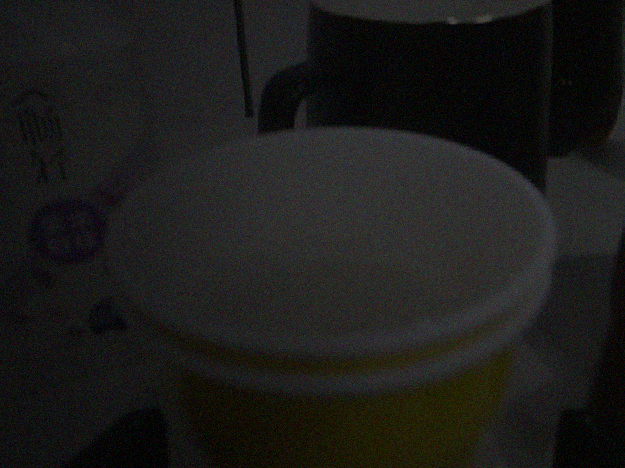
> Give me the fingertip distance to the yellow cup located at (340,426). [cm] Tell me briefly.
Around 2.3 centimeters to the yellow cup located at (340,426).
